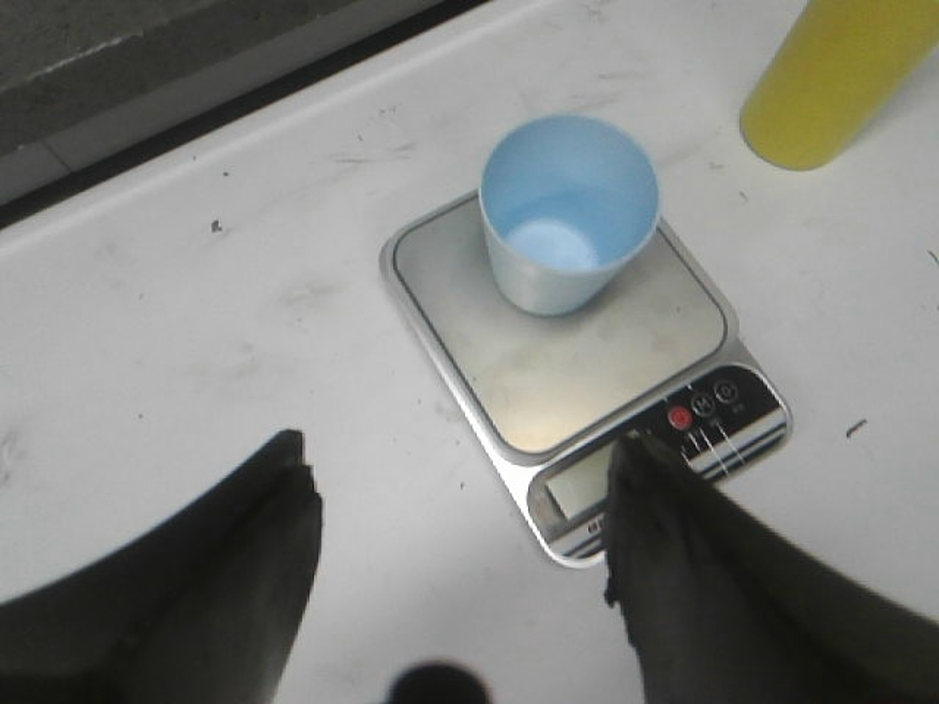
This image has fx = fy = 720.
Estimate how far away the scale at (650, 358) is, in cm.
37.6
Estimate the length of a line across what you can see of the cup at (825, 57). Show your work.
Actual size ≈ 6.2 cm
Edges: (793, 29), (880, 105)
Size in the image = √((880 − 793)² + (105 − 29)²) = 116 px
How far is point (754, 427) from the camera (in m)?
0.36
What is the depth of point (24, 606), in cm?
6.8
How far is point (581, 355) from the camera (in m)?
0.36
